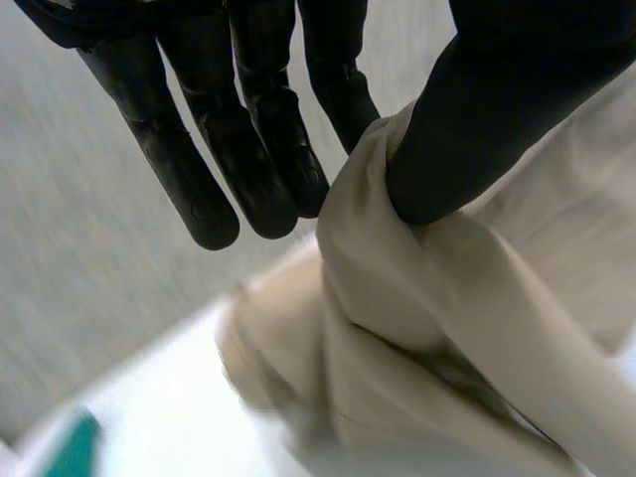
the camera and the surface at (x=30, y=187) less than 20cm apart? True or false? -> false
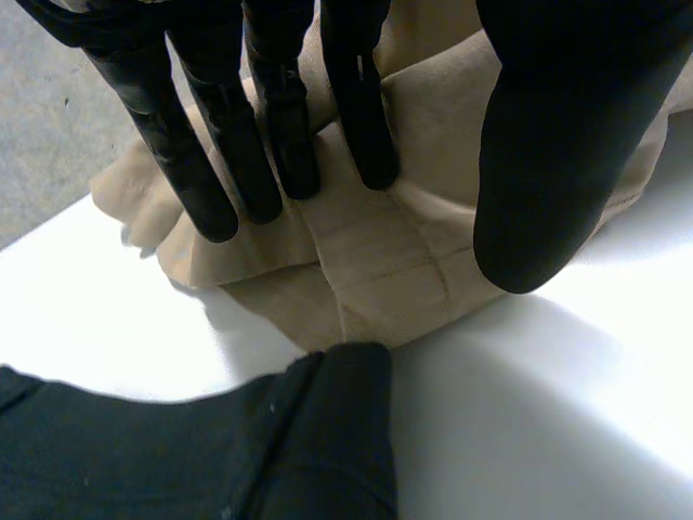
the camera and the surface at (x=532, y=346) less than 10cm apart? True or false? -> false
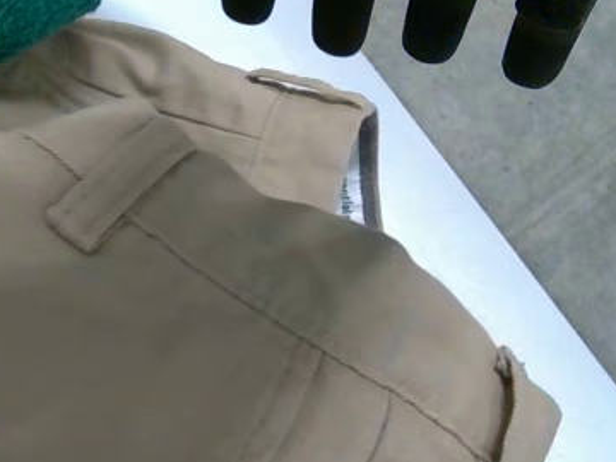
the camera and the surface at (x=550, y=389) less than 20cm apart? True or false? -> false
